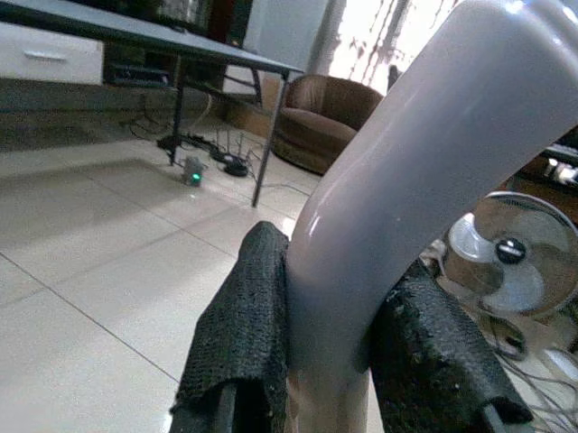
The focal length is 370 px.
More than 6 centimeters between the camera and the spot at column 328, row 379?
Yes
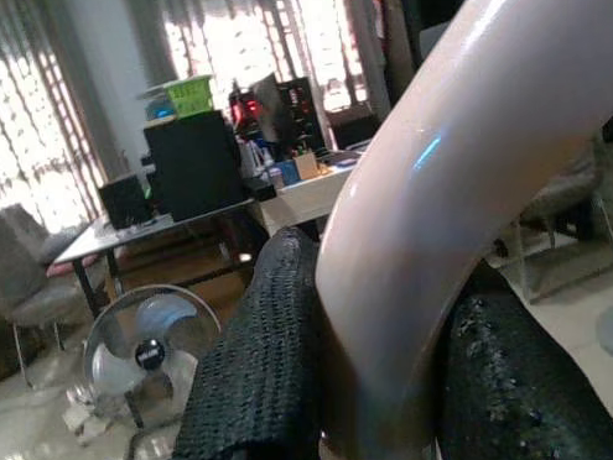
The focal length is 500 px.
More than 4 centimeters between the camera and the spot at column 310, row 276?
Yes
